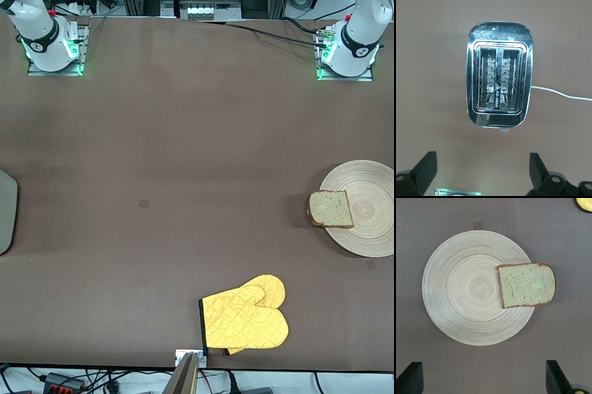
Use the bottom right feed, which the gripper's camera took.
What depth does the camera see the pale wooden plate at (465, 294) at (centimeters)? 56.9 centimeters.
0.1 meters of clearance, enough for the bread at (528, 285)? No.
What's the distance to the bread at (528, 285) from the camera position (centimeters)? 52.6 centimeters.
